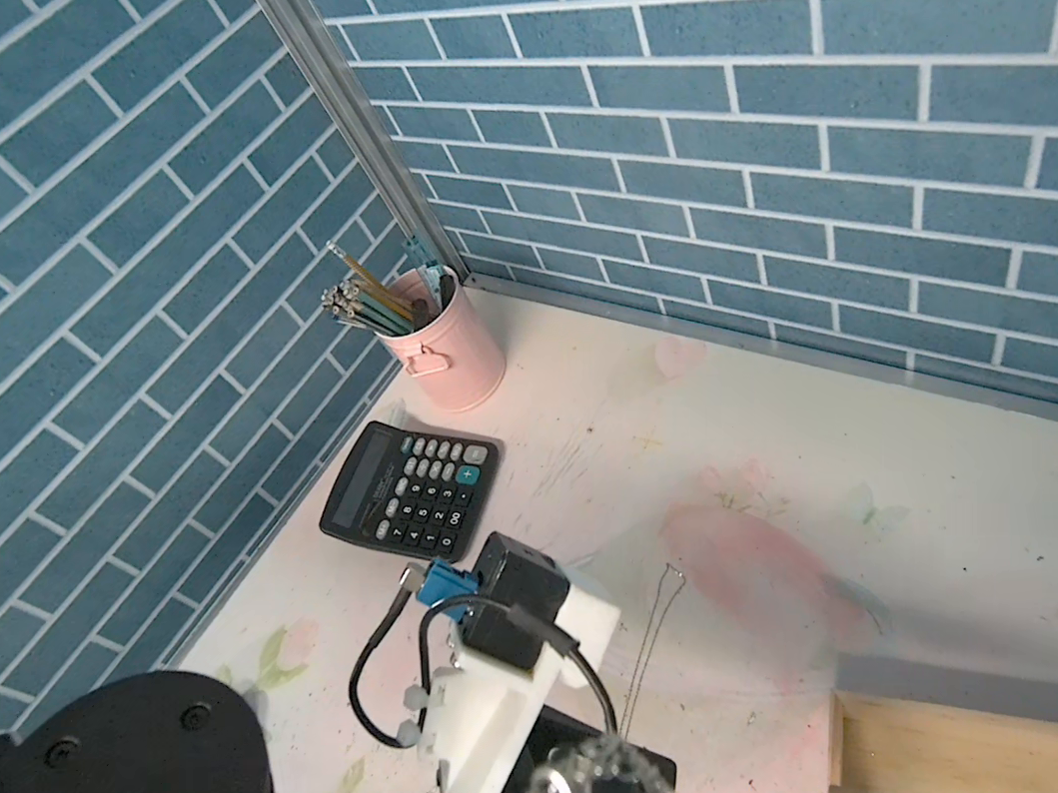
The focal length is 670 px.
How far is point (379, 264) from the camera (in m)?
0.813
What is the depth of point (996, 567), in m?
0.467
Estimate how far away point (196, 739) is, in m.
0.161
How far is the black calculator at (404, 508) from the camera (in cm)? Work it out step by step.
Physical span: about 11.6 cm
Opposite edges: (394, 552), (424, 431)
Span in pixels = sqrt((424 - 394)^2 + (552 - 431)^2) = 125 px
Depth = focal length * physical span / span in pixels = 670 * 11.6 / 125 = 62.2 cm
